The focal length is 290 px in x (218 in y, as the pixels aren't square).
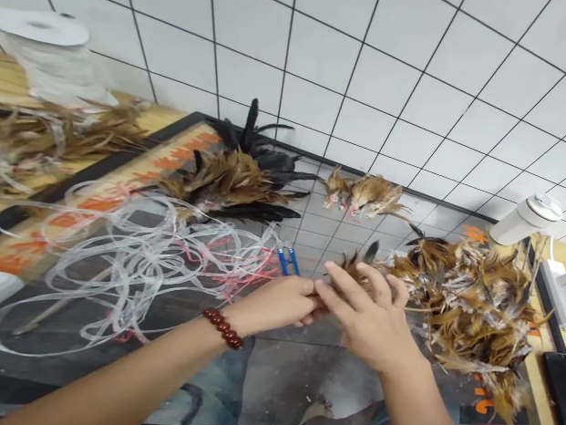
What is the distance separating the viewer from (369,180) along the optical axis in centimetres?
55.1

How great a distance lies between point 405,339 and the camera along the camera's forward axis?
27.0 centimetres

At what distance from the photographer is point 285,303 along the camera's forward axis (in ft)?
0.96

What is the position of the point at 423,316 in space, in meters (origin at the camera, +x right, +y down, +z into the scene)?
(0.188, 0.200, 0.367)

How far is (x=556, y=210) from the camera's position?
43.6 cm

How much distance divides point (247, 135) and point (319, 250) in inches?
23.20

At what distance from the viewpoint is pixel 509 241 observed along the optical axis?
1.683 ft

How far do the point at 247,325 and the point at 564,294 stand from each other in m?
0.59

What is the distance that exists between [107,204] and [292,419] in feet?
3.08

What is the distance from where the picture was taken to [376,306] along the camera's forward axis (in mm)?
287

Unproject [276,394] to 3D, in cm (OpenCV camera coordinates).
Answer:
(-4.1, 76.6, 92.6)

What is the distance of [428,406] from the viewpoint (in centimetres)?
23.0

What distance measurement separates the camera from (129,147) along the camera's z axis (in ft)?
1.84

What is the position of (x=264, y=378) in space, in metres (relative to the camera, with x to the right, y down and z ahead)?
(-0.078, 0.715, 0.976)

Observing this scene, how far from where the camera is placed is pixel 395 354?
263 millimetres

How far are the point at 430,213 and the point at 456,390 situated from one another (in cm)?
51.8

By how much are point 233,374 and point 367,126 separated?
0.63 meters
